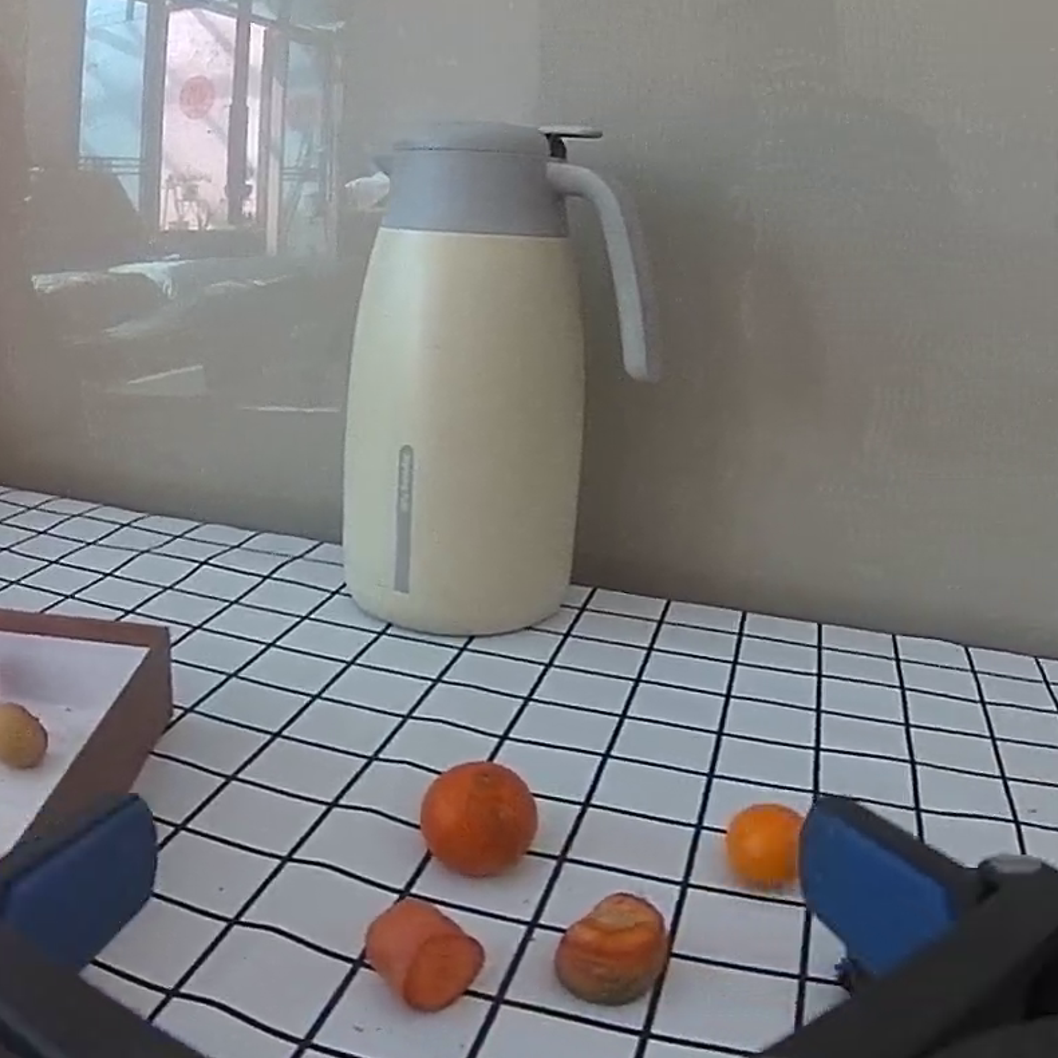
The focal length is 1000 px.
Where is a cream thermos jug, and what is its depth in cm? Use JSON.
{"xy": [465, 360], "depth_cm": 49.0}
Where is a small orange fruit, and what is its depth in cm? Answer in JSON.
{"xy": [480, 808], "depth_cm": 33.8}
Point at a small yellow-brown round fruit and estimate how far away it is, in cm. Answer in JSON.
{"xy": [11, 730], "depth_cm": 37.2}
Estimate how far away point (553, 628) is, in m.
0.55
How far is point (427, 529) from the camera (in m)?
0.51
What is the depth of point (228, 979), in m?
0.29
